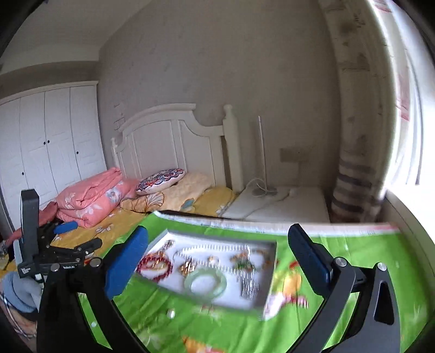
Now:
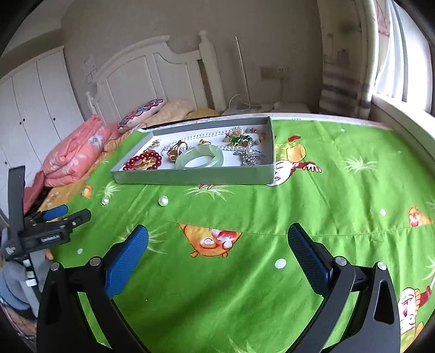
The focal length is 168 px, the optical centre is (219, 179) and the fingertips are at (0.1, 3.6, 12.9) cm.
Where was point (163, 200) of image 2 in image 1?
[171, 313]
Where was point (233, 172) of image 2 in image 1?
[231, 308]
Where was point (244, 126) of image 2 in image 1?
[252, 245]
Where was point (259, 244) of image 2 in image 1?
out of view
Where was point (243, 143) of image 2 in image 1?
[247, 269]
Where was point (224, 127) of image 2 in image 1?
[234, 242]
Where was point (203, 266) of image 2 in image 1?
out of view
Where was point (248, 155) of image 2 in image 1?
[248, 287]
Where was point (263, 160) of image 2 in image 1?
[258, 296]
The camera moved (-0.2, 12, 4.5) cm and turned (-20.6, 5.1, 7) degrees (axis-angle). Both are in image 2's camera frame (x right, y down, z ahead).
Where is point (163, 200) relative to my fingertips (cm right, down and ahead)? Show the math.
Match in image 1: (171, 313)
Lens distortion: too large to triangulate
Depth by eye: about 21.6 cm
Right of the camera: about -7.5 cm
Down from the camera: about 2.8 cm
From the fingertips = (right, down, depth) - fingertips = (-7.5, 2.8, 21.6) - (0.1, 3.6, 12.9) = (-7.6, -0.8, 8.7) cm
Between the fingers? no
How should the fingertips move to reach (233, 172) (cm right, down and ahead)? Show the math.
Match in image 1: (231, 308)
Lens distortion: too large to triangulate
Depth by eye: about 20.8 cm
Right of the camera = (x - centre x) * depth / focal length = (233 - 219) * 20.8 / 168 = 1.7 cm
Down from the camera = (y - centre y) * depth / focal length = (172 - 179) * 20.8 / 168 = -0.9 cm
From the fingertips = (right, down, depth) - fingertips = (1.7, -0.9, 20.8) - (0.1, 3.6, 12.9) = (1.6, -4.5, 7.9) cm
Between the fingers? no
